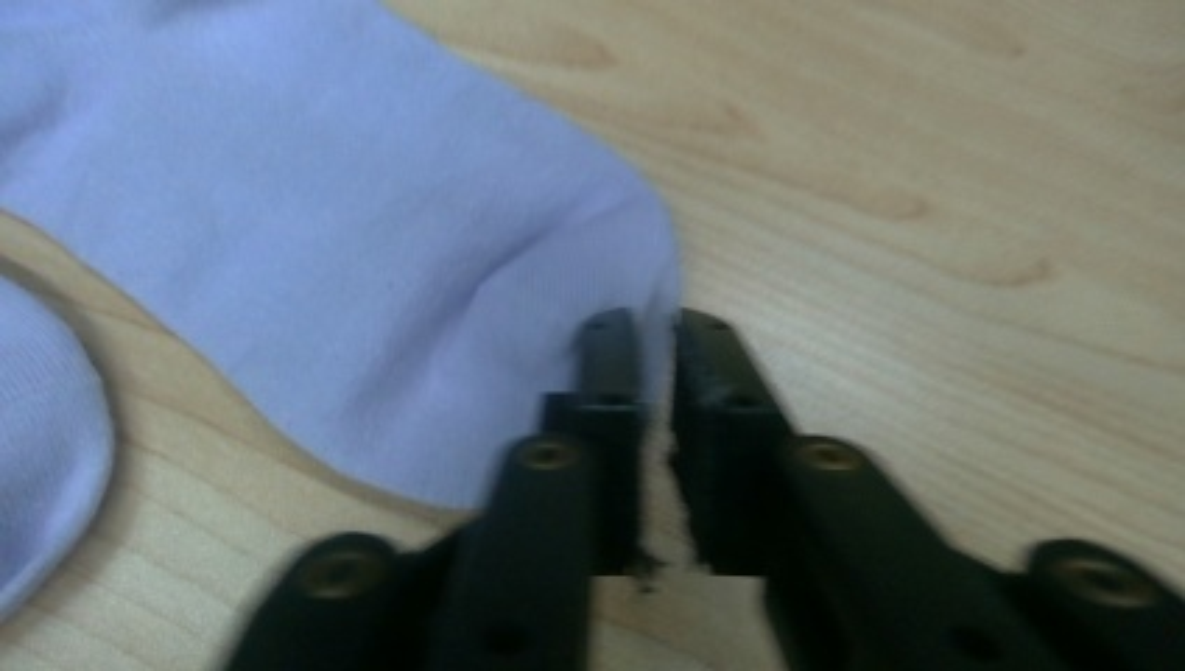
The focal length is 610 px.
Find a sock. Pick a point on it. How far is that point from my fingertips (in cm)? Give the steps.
Where the fingertips would meet: at (639, 370), depth ≈ 11.2 cm
Sock: at (350, 213), depth ≈ 11.0 cm
Forward = object depth - fingertip depth = 11.0 - 11.2 = -0.2 cm
Right of the fingertips ≈ -5.3 cm
Down from the fingertips ≈ -2.9 cm
Distance = √(forward² + right² + down²) = √((-0.2)² + (-5.3)² + (-2.9)²) = 6.0 cm
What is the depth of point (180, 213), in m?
0.12
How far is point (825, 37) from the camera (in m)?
0.15
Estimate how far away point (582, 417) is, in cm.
7.5
